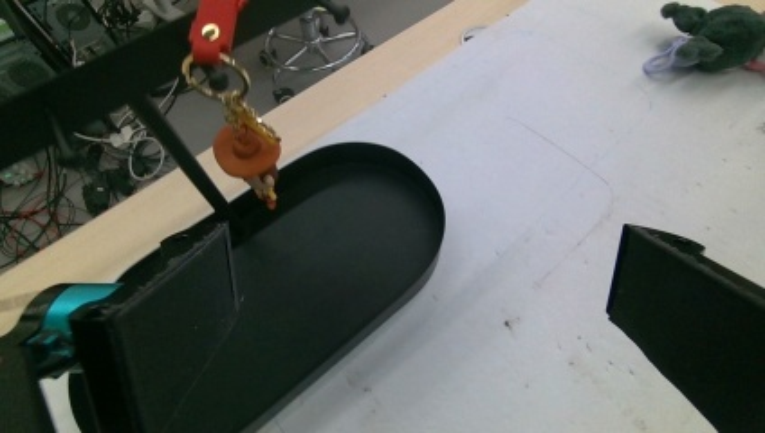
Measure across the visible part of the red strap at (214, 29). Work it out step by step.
Real size ≈ 1.7 cm
Edges: (194, 23), (232, 35)
Size in the image = √((232 - 194)² + (35 - 23)²) = 40 px
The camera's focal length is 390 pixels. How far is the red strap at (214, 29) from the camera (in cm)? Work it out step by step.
Depth = focal length × real size / size in the image = 390 × 1.7 / 40 = 16.6 cm
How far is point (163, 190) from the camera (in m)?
0.392
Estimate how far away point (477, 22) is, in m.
0.508
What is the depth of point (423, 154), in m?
0.378
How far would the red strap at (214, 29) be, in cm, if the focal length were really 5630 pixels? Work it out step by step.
Depth = focal length × real size / size in the image = 5630 × 1.7 / 40 = 239.3 cm
